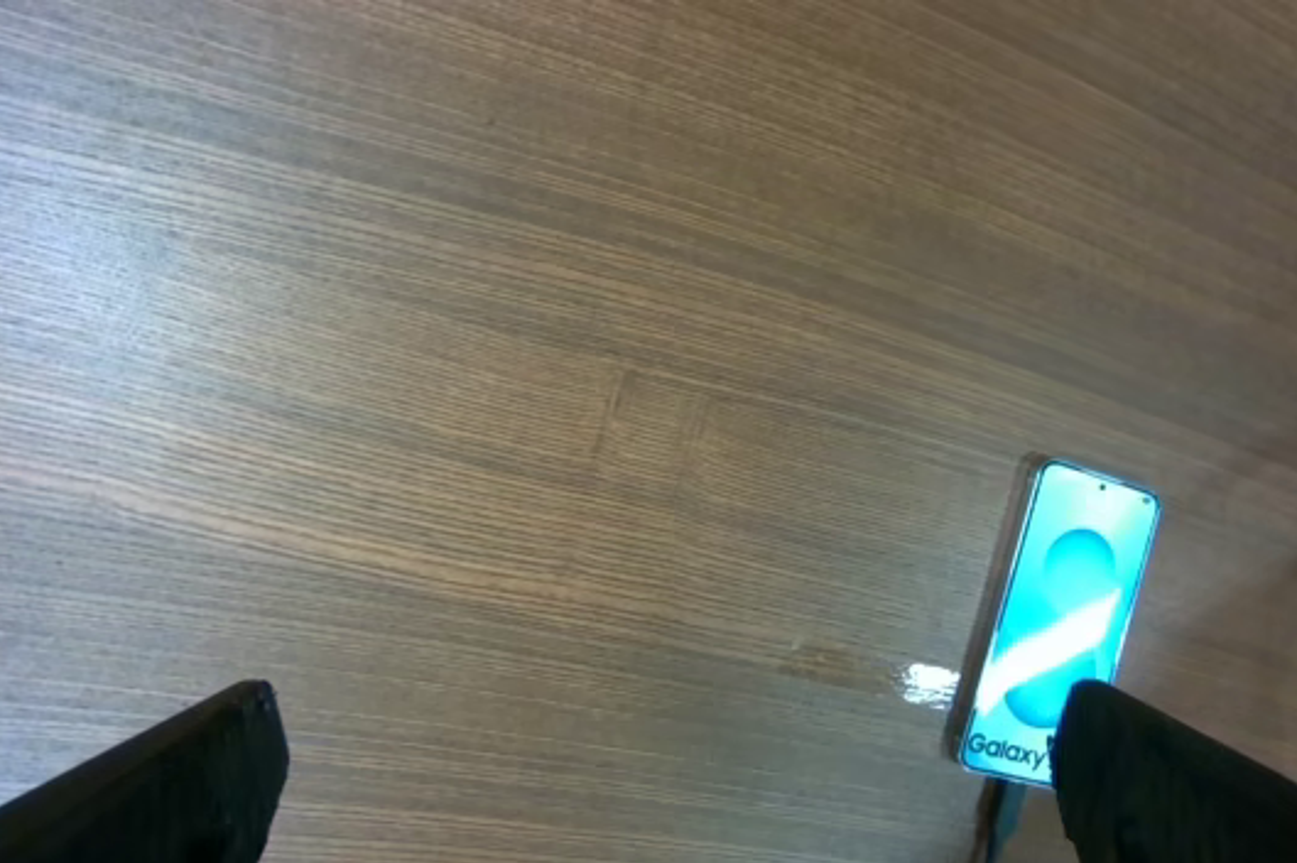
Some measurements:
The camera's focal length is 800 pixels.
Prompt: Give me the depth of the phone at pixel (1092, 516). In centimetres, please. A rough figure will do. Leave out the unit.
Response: 37

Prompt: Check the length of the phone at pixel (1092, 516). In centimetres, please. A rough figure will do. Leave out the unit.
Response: 15

